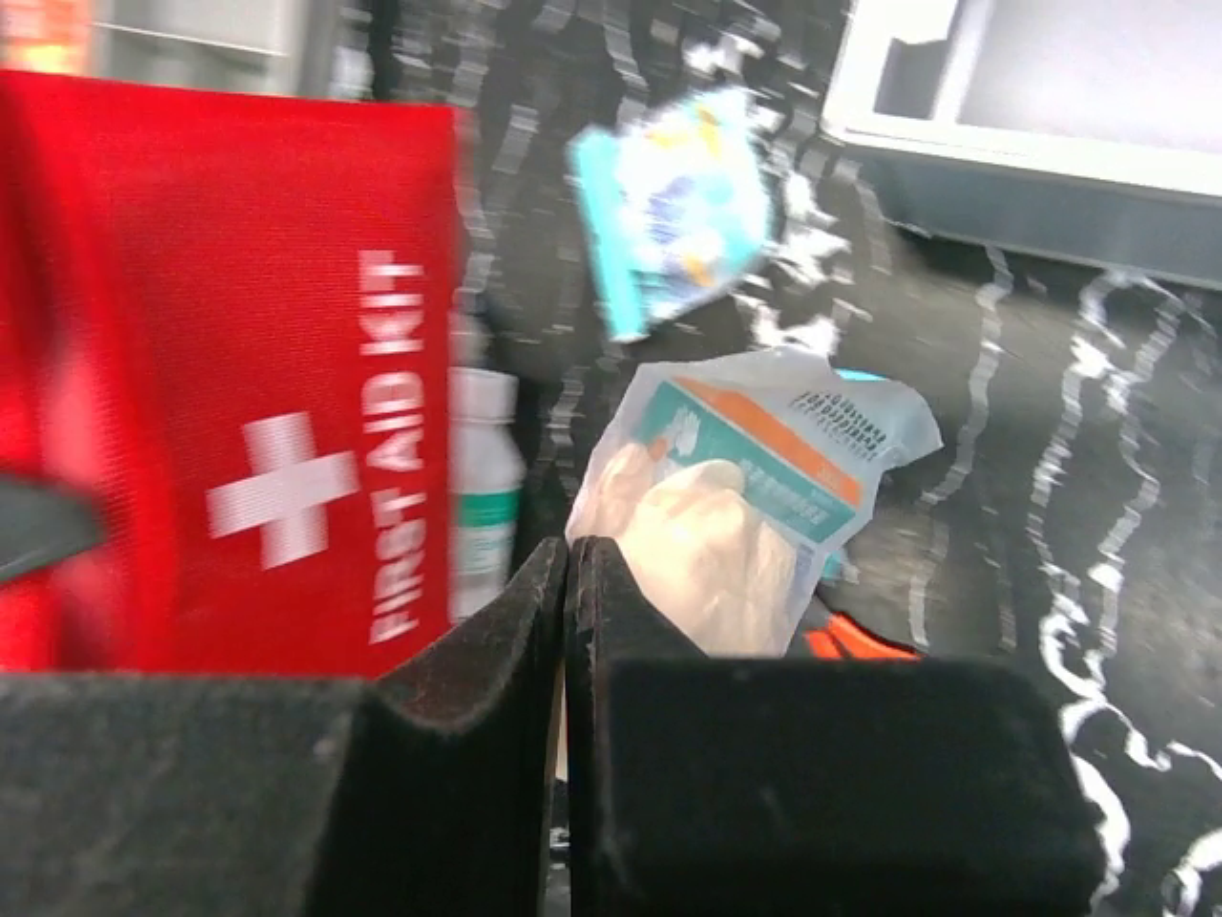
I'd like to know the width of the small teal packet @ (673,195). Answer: 7.0 cm.
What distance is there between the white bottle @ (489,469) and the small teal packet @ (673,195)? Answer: 12.6 cm.
